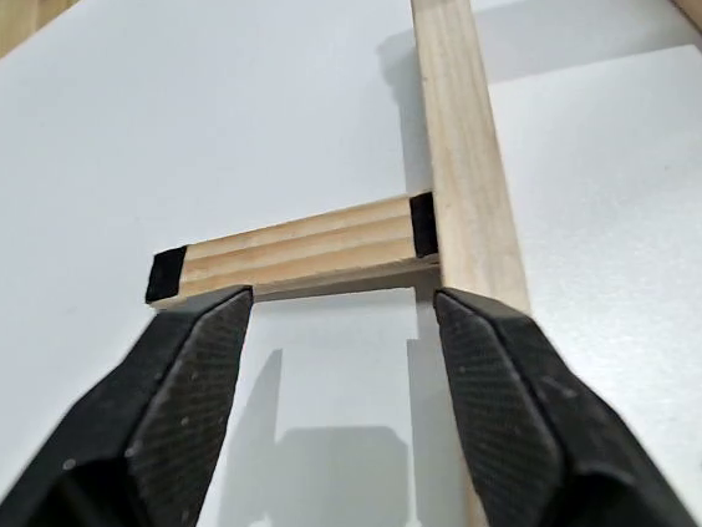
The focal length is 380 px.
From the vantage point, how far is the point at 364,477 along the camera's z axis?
4.55 inches

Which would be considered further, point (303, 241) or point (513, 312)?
point (303, 241)

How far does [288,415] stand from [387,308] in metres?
0.052

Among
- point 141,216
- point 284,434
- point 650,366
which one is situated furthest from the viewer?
point 141,216

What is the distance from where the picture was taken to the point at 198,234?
177mm

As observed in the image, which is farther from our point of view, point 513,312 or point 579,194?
point 579,194

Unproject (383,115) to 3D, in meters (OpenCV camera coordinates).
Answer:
(0.014, -0.064, 0.170)

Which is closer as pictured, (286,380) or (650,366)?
(650,366)

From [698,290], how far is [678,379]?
0.026m

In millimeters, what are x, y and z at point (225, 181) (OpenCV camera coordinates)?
(-61, -40, 184)

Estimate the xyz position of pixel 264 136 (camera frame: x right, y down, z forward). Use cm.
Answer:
(-4.2, -6.2, 18.8)

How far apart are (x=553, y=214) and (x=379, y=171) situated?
0.068 metres

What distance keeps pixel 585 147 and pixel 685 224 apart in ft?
0.129

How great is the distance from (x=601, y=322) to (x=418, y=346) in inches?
2.15

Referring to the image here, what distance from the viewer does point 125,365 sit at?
0.061 meters

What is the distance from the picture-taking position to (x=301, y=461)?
123 millimetres

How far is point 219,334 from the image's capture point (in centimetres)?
7.9

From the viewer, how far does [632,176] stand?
12.6 cm

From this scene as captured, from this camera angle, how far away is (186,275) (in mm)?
148

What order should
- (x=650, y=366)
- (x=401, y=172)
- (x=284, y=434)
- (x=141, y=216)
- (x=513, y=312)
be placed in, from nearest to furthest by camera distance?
(x=513, y=312) → (x=650, y=366) → (x=284, y=434) → (x=401, y=172) → (x=141, y=216)

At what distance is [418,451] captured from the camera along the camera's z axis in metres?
0.114

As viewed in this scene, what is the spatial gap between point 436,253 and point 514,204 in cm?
3.7

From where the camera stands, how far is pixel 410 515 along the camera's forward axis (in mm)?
108
